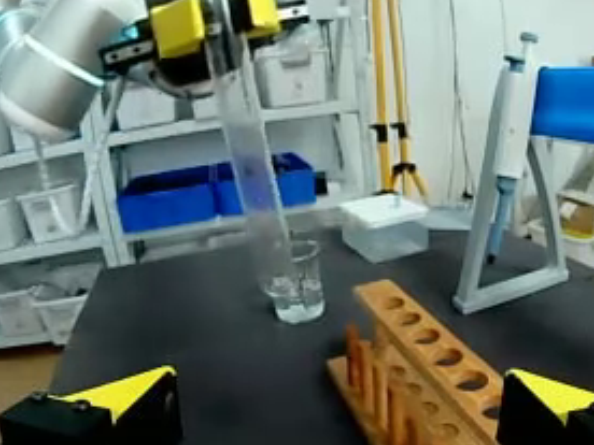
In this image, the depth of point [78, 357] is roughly 0.49 m.
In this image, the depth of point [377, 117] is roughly 1.87 m.
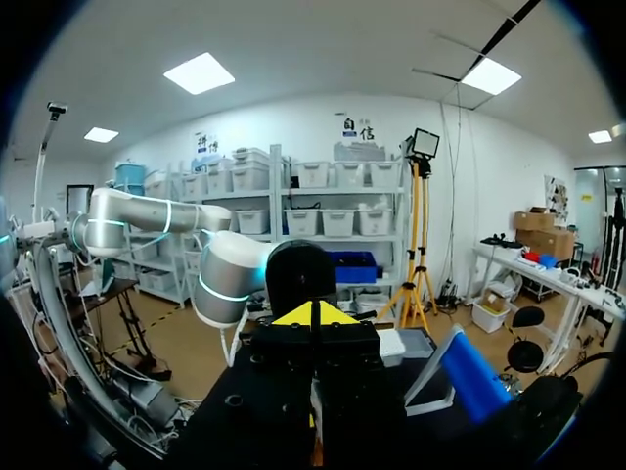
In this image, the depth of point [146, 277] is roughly 2.24 m.
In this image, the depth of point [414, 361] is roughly 0.50 m.
